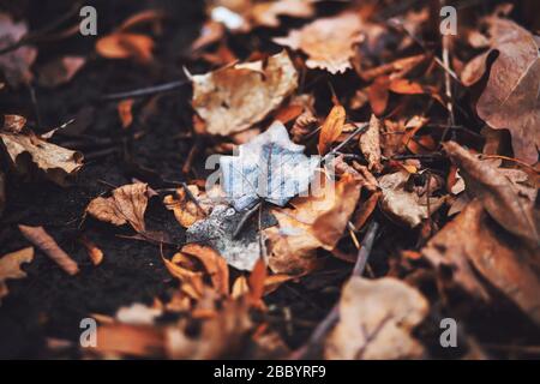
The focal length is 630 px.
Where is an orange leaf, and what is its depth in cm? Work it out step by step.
Location: (331, 127)
Edges: (321, 154), (342, 106)
Apparent span = sqrt((342 - 321)^2 + (154 - 106)^2) = 52 px
Real span ≈ 3.3 cm
Distance = focal length * real span / apparent span = 630 * 3.3 / 52 = 40.0 cm
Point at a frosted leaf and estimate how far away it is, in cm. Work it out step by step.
Location: (267, 169)
Edges: (222, 186), (318, 156)
Apparent span = sqrt((318 - 222)^2 + (186 - 156)^2) = 101 px
Real span ≈ 6.1 cm
Distance = focal length * real span / apparent span = 630 * 6.1 / 101 = 38.0 cm
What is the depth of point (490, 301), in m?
0.319
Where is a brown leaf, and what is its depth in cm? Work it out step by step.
Location: (243, 94)
Edges: (197, 113), (295, 70)
Apparent span = sqrt((295 - 197)^2 + (113 - 70)^2) = 107 px
Real span ≈ 7.3 cm
Distance = focal length * real span / apparent span = 630 * 7.3 / 107 = 43.0 cm
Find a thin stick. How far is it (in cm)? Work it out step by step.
Location: (335, 310)
Edges: (300, 359), (378, 225)
Apparent span = sqrt((378 - 300)^2 + (359 - 225)^2) = 155 px
Real span ≈ 7.8 cm
Distance = focal length * real span / apparent span = 630 * 7.8 / 155 = 31.7 cm
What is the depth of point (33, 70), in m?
0.466
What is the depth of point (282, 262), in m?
0.350
